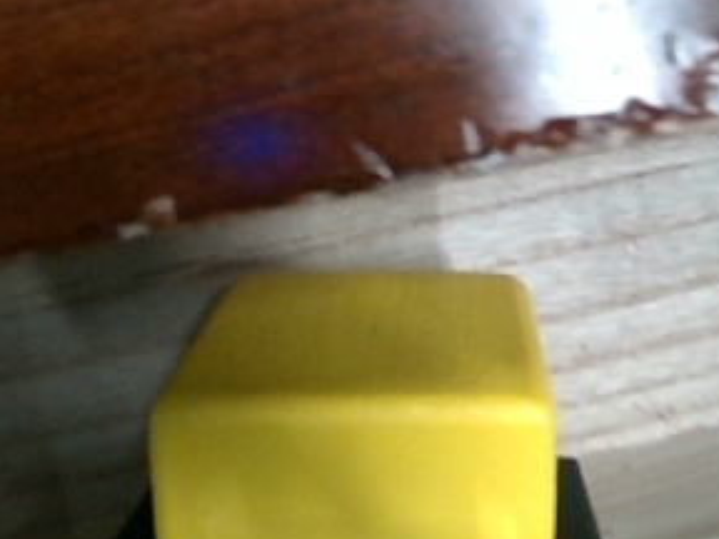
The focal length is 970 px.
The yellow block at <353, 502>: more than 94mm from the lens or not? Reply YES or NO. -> YES
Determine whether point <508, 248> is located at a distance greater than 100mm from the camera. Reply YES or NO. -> YES
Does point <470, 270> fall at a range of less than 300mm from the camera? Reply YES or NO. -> YES
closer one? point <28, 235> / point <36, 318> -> point <28, 235>
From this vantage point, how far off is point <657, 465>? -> about 189mm
